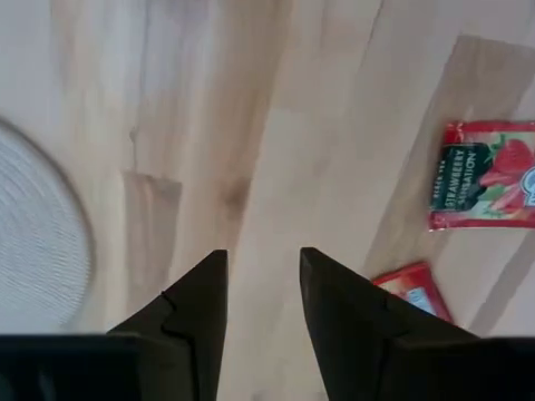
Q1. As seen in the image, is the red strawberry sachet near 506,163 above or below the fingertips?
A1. above

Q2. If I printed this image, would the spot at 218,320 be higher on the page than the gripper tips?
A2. no

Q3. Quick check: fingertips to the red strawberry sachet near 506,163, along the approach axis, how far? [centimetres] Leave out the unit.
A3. 10.9

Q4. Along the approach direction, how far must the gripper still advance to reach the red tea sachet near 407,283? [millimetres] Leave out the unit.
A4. 122

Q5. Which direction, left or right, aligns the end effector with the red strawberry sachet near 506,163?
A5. right

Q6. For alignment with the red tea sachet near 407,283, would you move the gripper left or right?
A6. right

